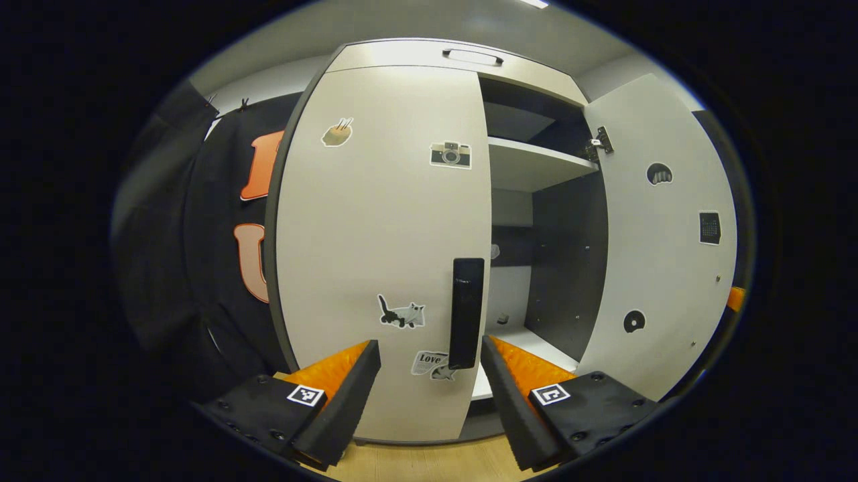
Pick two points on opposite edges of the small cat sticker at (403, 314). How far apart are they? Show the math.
Actual size ≈ 5.1 cm
Opposite edges: (381, 309), (424, 319)
Size in the image = sqrt((424 - 381)^2 + (319 - 309)^2) = 44 px
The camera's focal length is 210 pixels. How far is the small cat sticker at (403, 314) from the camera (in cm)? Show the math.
Depth = focal length * actual size / size in the image = 210 * 5.1 / 44 = 24.3 cm
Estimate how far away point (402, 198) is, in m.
0.23
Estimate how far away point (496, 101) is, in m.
0.33
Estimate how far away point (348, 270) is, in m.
0.22
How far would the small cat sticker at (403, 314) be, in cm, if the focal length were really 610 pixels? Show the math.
Depth = focal length * actual size / size in the image = 610 * 5.1 / 44 = 70.7 cm
